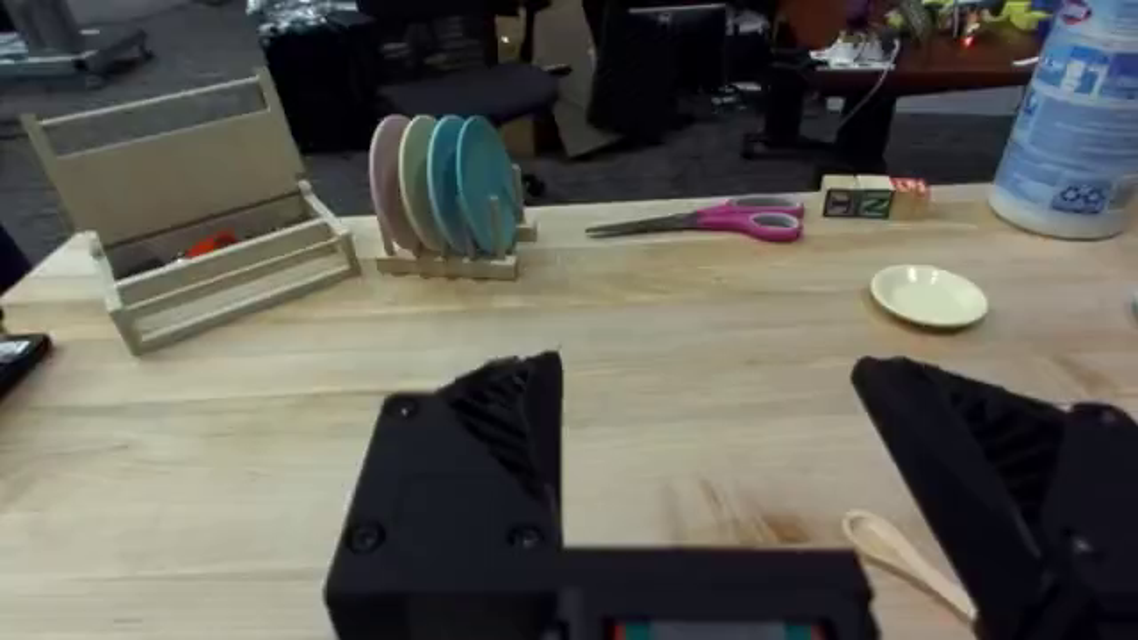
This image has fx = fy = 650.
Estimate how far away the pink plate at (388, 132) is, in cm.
52.4
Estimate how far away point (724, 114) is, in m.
3.32
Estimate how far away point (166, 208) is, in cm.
55.9
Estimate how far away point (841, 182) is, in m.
0.61
